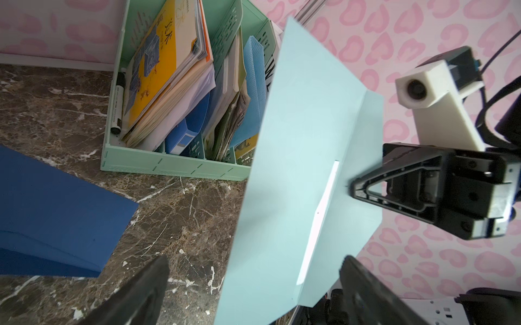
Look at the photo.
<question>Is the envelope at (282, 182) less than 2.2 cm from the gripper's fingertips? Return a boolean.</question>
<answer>false</answer>
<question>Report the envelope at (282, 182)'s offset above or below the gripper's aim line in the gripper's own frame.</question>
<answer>up by 2.2 cm</answer>
